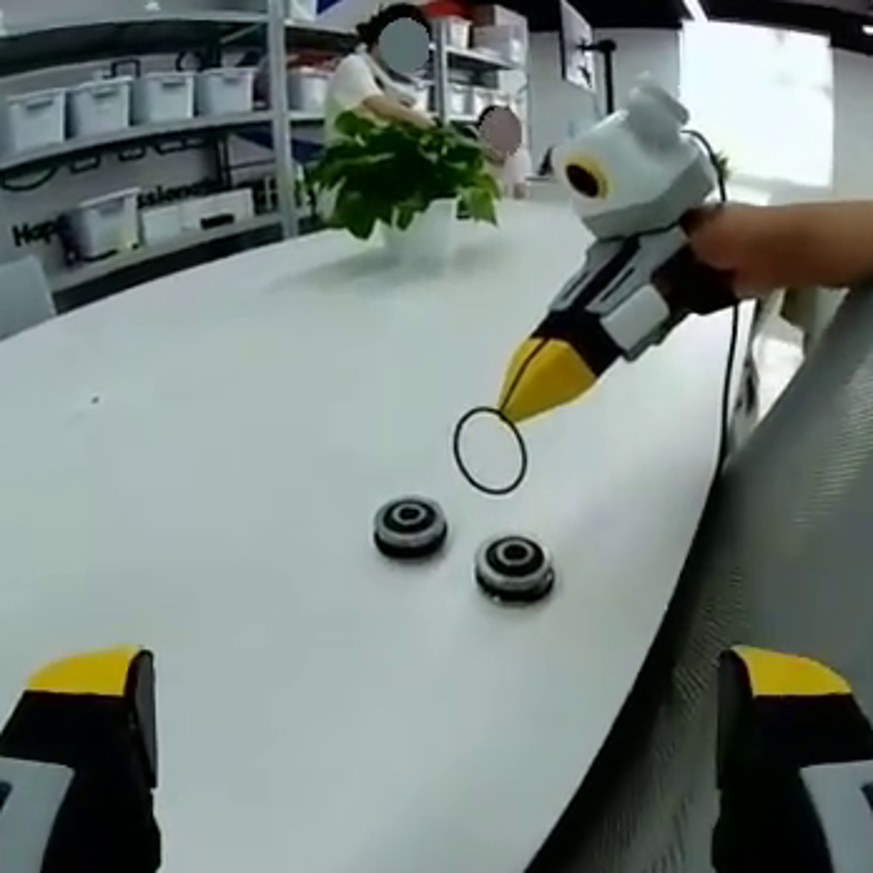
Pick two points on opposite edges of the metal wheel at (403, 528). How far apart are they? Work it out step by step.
Physical span ~ 4.1 cm
Opposite edges: (375, 528), (447, 528)
Span in the image = 447 - 375 = 72 px
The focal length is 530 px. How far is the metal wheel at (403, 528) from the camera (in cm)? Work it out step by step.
Distance = focal length * physical span / span in the image = 530 * 4.1 / 72 = 30.2 cm
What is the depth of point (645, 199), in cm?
24.1
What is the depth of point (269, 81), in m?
2.13
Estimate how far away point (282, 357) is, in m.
0.58
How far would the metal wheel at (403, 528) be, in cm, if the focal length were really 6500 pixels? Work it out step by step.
Distance = focal length * physical span / span in the image = 6500 * 4.1 / 72 = 370.1 cm
